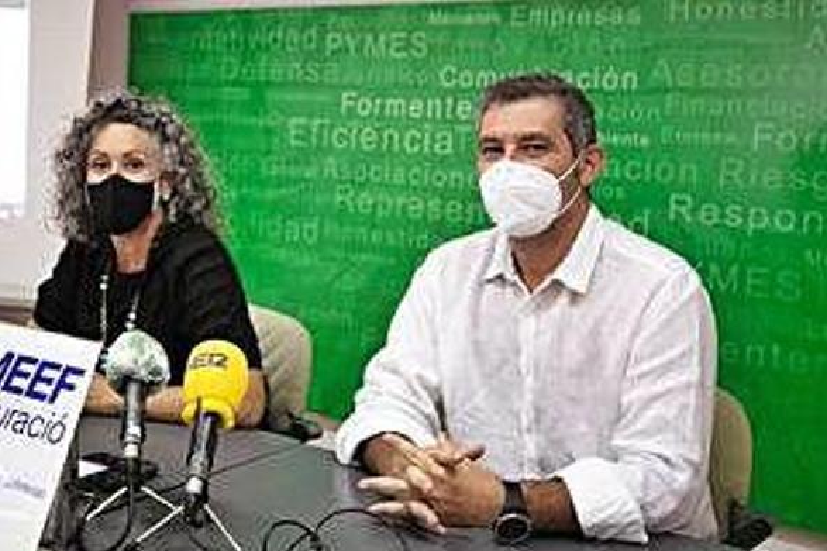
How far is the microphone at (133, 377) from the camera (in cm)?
143.4
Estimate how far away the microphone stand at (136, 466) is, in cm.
143.5
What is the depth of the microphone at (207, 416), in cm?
143.7
